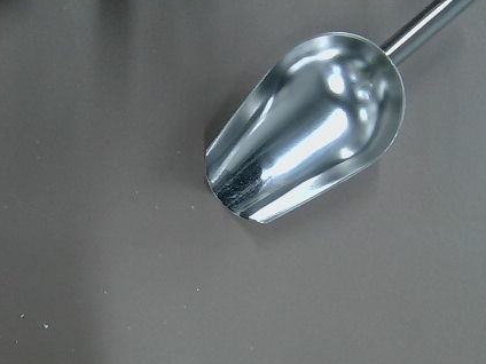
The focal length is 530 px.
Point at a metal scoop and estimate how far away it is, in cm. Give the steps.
Position in the image: (304, 127)
Endpoints: (312, 39), (400, 126)
Apparent size = √((400 - 312)² + (126 - 39)²) = 124 px
True size ≈ 8.6 cm
Distance = focal length × true size / apparent size = 530 × 8.6 / 124 = 36.8 cm
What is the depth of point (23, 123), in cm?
39.8
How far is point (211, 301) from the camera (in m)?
0.407
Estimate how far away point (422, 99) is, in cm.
40.7
